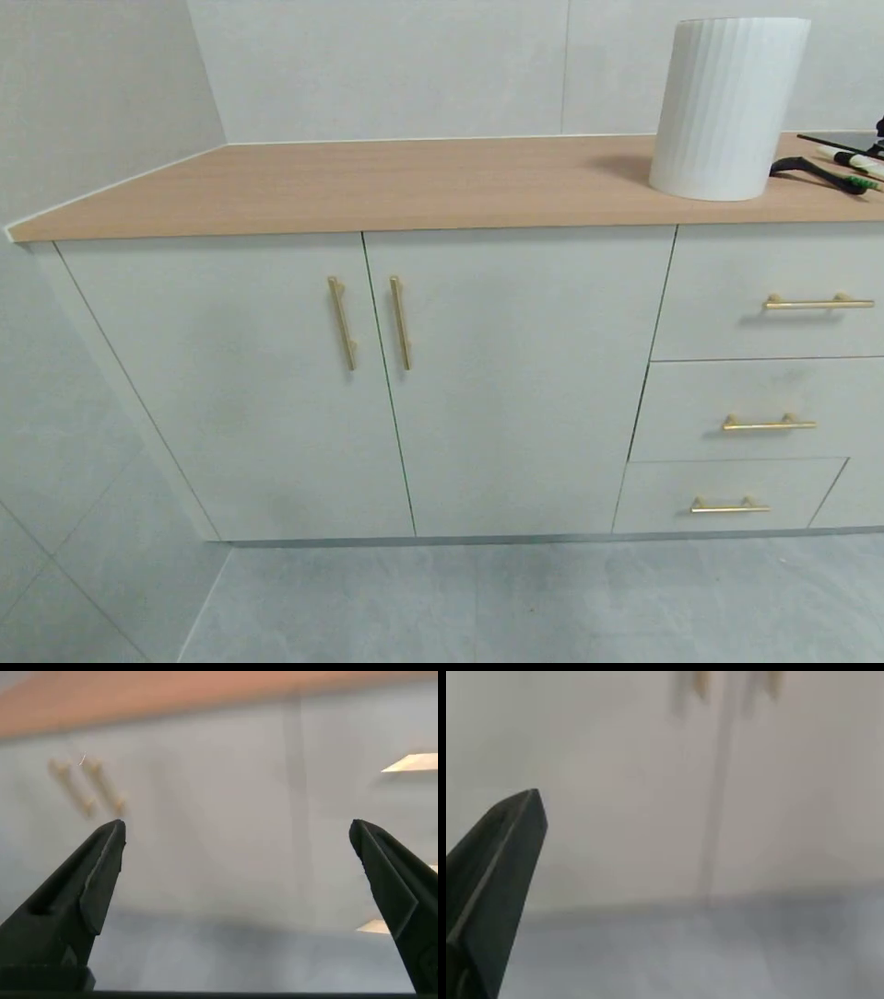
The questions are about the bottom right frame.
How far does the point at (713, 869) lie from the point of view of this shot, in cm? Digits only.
84.5
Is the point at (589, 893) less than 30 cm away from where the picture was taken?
nope
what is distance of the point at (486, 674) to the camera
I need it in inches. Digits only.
20.8
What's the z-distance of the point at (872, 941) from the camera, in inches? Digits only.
39.4
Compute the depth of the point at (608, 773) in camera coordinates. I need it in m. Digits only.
0.652
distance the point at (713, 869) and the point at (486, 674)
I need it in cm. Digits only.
46.6
